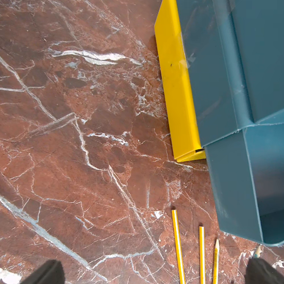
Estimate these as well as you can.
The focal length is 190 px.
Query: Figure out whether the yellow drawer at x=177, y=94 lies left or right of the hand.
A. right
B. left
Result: A
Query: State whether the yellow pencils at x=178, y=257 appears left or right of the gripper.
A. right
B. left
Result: A
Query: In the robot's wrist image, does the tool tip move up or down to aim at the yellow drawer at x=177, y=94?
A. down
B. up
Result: B
